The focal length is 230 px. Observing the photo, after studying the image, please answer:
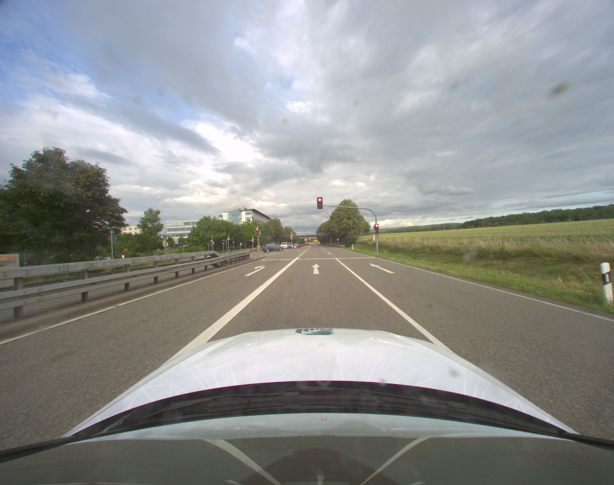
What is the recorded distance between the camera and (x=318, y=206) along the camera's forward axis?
25739mm

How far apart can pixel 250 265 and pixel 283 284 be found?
8301 millimetres

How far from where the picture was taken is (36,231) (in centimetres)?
1479

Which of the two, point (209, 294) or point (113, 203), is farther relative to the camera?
point (113, 203)

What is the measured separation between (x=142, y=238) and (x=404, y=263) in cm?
6338

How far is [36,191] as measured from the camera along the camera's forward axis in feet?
47.8

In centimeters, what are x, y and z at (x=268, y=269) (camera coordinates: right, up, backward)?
(-250, -161, -1340)

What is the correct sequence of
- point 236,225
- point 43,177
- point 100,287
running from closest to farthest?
point 100,287, point 43,177, point 236,225

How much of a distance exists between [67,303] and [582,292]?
13.1 m

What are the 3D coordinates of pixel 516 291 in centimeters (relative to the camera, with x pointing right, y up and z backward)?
(585, -142, -654)

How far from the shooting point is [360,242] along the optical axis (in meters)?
54.3

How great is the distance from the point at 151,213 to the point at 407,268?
66.1 m

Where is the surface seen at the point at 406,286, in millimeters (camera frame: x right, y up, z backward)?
(3103, -1459, -7473)

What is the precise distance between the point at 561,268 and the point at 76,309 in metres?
16.0

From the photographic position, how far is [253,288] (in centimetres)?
761

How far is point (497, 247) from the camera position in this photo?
13843 millimetres

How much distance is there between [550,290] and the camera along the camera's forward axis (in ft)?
21.7

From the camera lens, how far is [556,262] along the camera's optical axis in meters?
9.76

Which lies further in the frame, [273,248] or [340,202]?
[340,202]

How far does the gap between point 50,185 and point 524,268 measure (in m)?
27.7

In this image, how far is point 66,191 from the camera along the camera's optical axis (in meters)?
15.6

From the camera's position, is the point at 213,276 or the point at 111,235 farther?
the point at 111,235

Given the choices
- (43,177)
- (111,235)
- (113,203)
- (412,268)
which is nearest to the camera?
(412,268)
